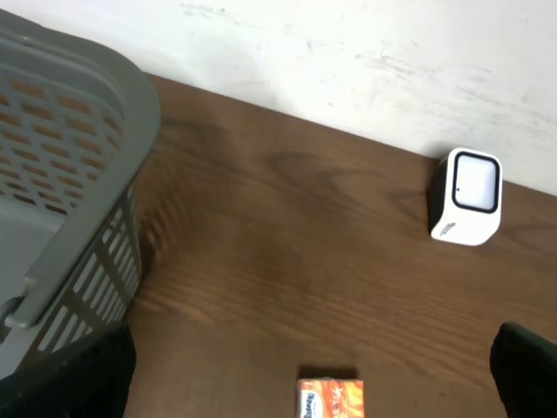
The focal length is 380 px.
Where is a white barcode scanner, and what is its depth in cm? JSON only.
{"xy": [468, 175], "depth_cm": 53.8}
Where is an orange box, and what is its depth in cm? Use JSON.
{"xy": [332, 398], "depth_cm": 40.5}
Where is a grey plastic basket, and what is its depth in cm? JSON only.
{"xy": [66, 237], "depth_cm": 21.5}
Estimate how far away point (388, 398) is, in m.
0.446
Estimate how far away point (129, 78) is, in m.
0.271
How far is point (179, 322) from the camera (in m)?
0.439
